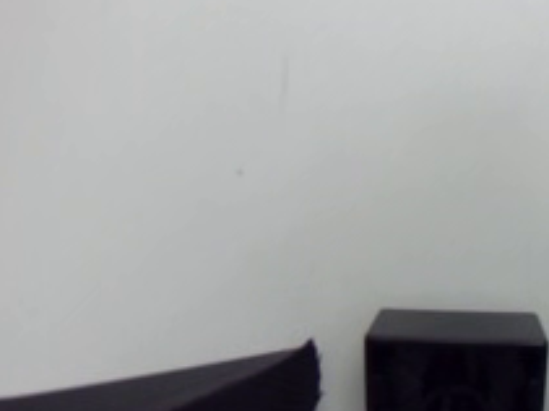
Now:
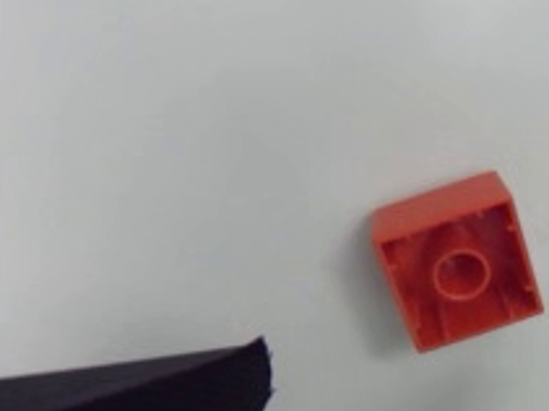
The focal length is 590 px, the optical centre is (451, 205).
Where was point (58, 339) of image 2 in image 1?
out of view
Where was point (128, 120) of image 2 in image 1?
out of view
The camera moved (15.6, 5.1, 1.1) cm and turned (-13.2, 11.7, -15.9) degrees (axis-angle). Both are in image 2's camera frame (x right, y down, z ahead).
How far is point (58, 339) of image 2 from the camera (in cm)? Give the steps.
Same point in image 1: out of view, so can't triangulate
Depth ≈ 15.2 cm
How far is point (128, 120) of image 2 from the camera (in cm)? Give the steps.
Same point in image 1: out of view, so can't triangulate
Depth ≈ 13.3 cm
